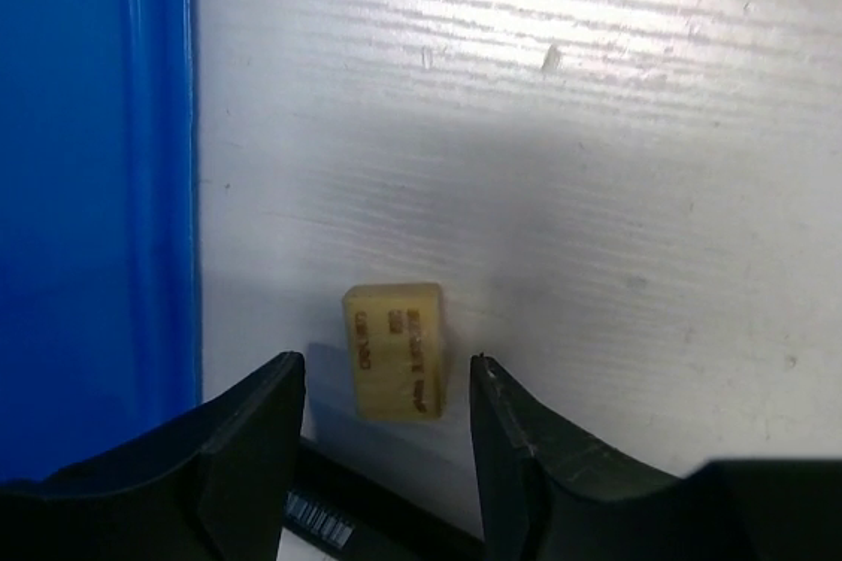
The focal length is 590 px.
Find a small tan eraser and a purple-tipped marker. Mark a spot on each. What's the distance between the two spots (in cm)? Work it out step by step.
Small tan eraser: at (396, 349), depth ≈ 14.2 cm
Purple-tipped marker: at (387, 542), depth ≈ 15.7 cm
Offset in the image plane ≈ 5.3 cm
Depth offset = 15.7 - 14.2 = 1.5 cm
Distance = sqrt(offset in the image plane^2 + depth offset^2) = sqrt(5.3^2 + 1.5^2) = 5.5 cm
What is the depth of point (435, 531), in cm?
15.7
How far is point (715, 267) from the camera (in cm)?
13.4
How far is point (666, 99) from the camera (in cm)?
12.6
